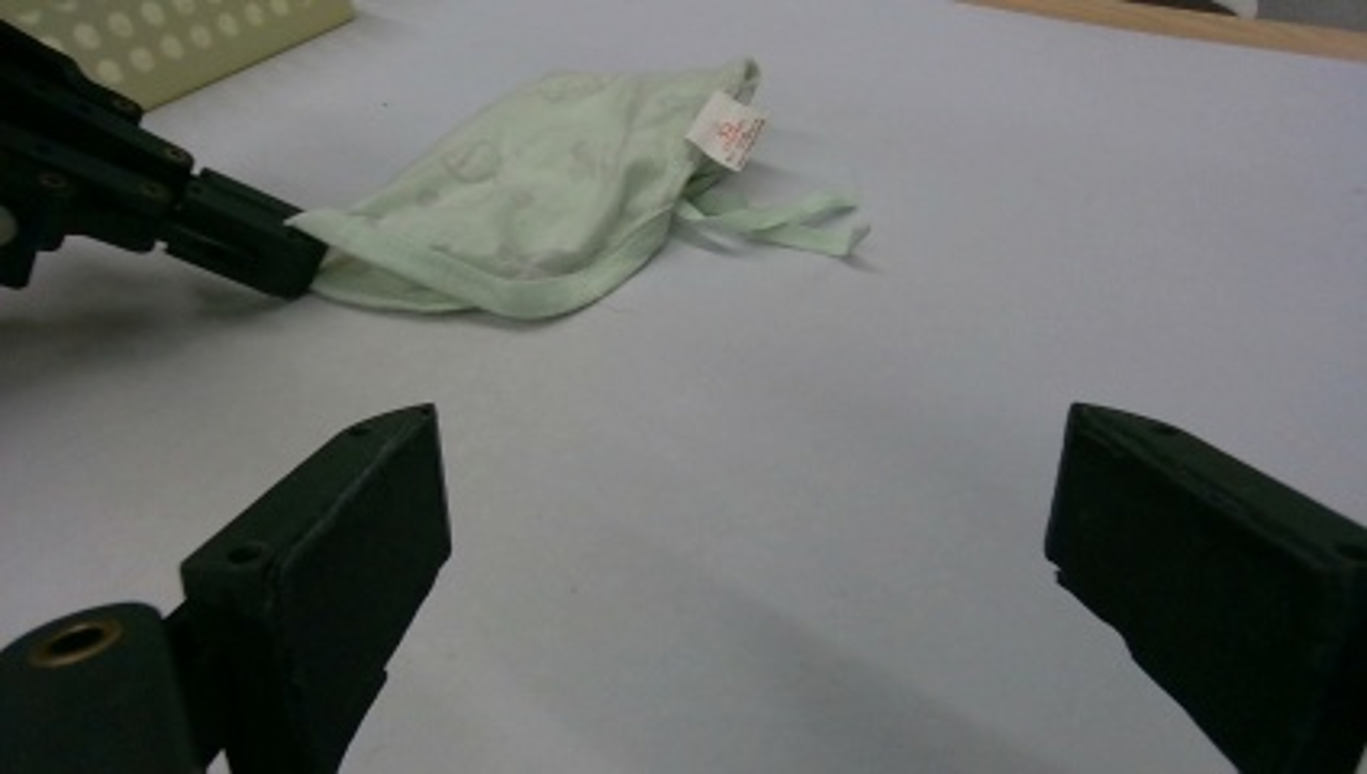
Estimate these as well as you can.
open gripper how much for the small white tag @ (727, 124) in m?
0.020 meters
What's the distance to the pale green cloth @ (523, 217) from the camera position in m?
0.235 meters
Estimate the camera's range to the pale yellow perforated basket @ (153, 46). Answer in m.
0.328 meters
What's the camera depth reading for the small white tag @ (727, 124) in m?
0.239 meters
